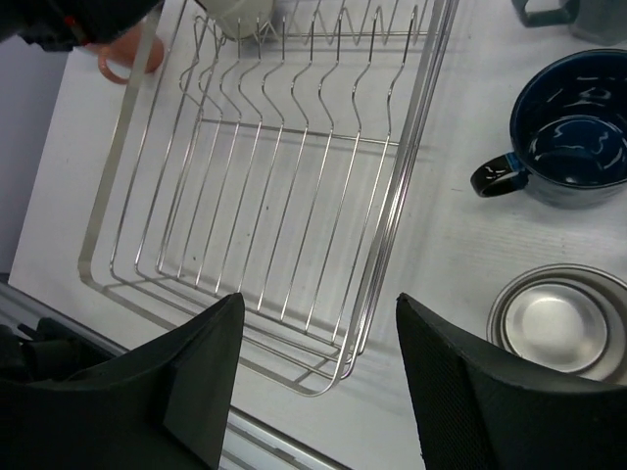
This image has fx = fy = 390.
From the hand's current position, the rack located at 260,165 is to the left.
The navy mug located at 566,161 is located 0.269 m from the end effector's fingertips.
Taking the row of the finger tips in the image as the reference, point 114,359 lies below it.
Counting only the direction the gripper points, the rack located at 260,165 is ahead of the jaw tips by 0.274 m.
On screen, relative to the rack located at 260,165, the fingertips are lower.
